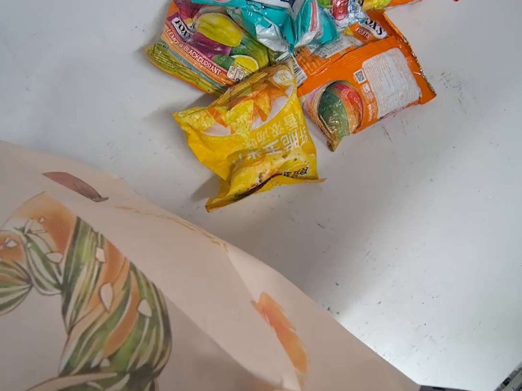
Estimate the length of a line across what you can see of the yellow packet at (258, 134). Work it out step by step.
True size: about 10.8 cm
Edges: (194, 153), (305, 121)
Apparent size = sqrt((305 - 194)^2 + (153 - 121)^2) = 116 px
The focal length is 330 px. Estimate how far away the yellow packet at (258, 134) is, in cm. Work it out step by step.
Distance from the camera = focal length * true size / apparent size = 330 * 10.8 / 116 = 30.7 cm
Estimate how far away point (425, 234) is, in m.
0.35
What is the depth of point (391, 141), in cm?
36.4
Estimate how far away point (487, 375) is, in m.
0.33
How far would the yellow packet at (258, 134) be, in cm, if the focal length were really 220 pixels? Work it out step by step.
Distance from the camera = focal length * true size / apparent size = 220 * 10.8 / 116 = 20.5 cm
